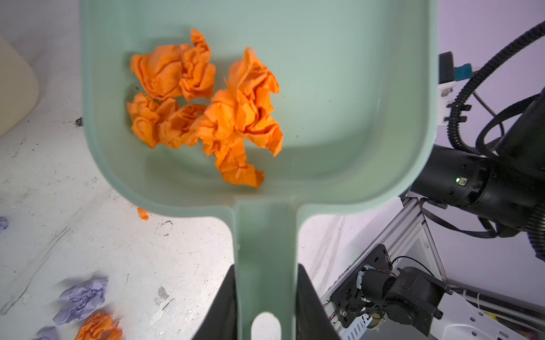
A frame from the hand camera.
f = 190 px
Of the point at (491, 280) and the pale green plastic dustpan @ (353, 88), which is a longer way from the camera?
point at (491, 280)
